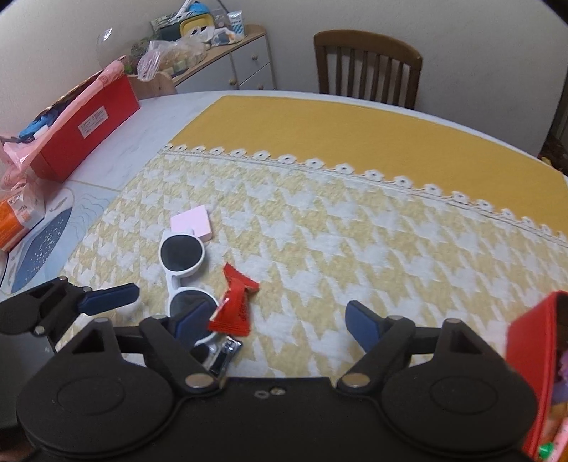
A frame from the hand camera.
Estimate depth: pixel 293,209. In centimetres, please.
26.9 cm.

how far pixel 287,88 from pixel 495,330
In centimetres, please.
119.4 cm.

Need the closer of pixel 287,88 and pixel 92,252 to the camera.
Pixel 92,252.

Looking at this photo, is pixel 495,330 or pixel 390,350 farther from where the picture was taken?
Pixel 495,330.

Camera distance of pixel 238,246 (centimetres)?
24.9 cm.

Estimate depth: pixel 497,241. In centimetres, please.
21.2 cm.

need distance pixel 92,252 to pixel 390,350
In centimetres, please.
33.8 cm.

